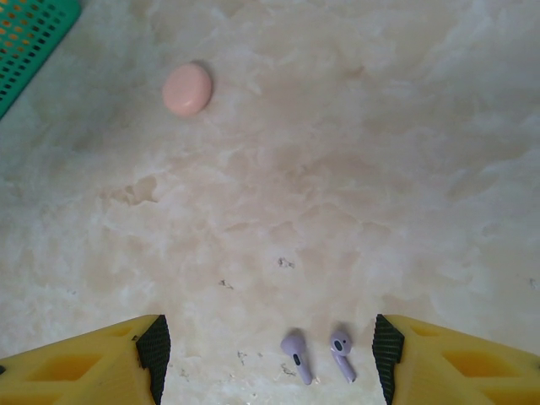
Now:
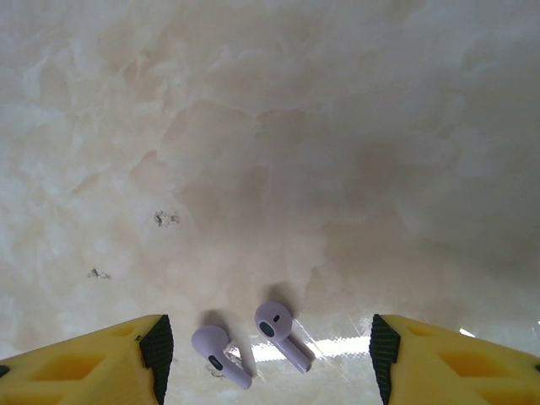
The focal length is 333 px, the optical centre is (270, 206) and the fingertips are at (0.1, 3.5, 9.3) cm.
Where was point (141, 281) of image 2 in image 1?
[254, 297]
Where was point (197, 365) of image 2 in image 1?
[276, 362]
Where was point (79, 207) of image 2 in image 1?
[227, 239]
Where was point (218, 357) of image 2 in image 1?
[299, 357]
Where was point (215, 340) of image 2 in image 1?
[298, 346]
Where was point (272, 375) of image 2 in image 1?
[326, 381]
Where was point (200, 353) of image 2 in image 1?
[285, 352]
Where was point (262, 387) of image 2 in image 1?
[317, 388]
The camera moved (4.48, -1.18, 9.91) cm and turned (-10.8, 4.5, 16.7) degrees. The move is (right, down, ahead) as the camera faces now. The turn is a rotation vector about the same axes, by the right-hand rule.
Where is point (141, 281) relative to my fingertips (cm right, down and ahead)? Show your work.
In image 1: (254, 297)
Lens distortion: small
With the camera's turn undone = (254, 297) rotated by (10.8, -4.5, -16.7) degrees = (246, 238)
Shift in x = 246 - 141 = 105 px
Pixels from centre = 246 - 270 = -24 px
Depth = (focal length * move right - pixels from centre * move ahead) / shift = (333 * 4.48 - (-24) * 9.91) / 105 = (1491.84 - (-237.84)) / 105 = 1729.68 / 105 = 16.5 cm
Right of the camera = (x - centre x) * depth / focal length = (141 - 270) * 16.5 / 333 = -6.4 cm
Down from the camera = (y - centre y) * depth / focal length = (281 - 206) * 16.5 / 333 = 3.7 cm
From the fingertips = (right, down, depth) - fingertips = (-6.4, 3.7, 16.5) - (0.1, 3.5, 9.3) = (-6.5, 0.2, 7.2) cm
Would closing now pinch that exact spot? no
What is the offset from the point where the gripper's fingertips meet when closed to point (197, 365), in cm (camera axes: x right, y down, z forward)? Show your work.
In image 1: (276, 362)
Lens distortion: small
With the camera's turn undone = (276, 362) rotated by (10.8, -4.5, -16.7) degrees = (283, 287)
Shift in x = 283 - 197 = 86 px
Pixels from centre = 283 - 270 = 13 px
Depth = (focal length * move right - pixels from centre * move ahead) / shift = (333 * 4.48 - 13 * 9.91) / 86 = (1491.84 - 128.83) / 86 = 1363.01 / 86 = 15.8 cm
Right of the camera = (x - centre x) * depth / focal length = (197 - 270) * 15.8 / 333 = -3.5 cm
Down from the camera = (y - centre y) * depth / focal length = (365 - 206) * 15.8 / 333 = 7.5 cm
From the fingertips = (right, down, depth) - fingertips = (-3.5, 7.5, 15.8) - (0.1, 3.5, 9.3) = (-3.6, 4.0, 6.5) cm
Would closing now pinch that exact spot? no
